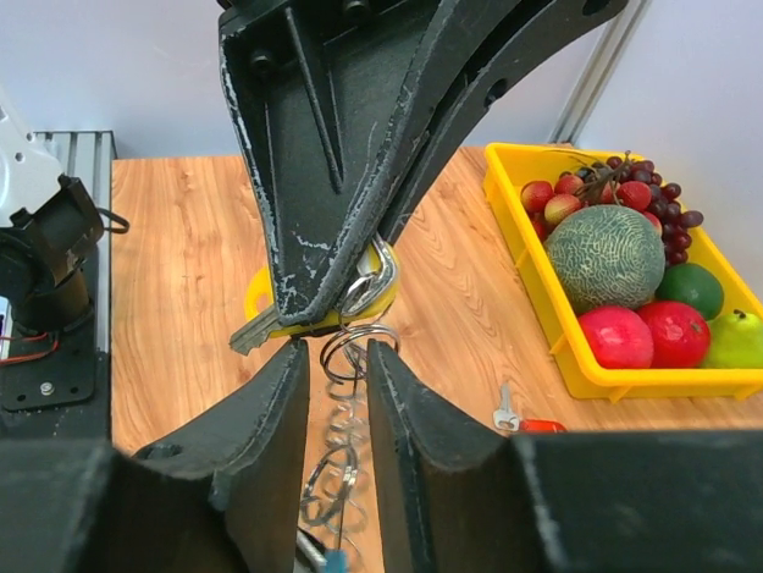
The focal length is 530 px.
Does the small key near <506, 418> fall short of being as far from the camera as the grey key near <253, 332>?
no
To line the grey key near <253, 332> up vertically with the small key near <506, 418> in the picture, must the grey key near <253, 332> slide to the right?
yes
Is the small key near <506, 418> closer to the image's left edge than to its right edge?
no
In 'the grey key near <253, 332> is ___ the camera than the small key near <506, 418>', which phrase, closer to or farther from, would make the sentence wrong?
farther from
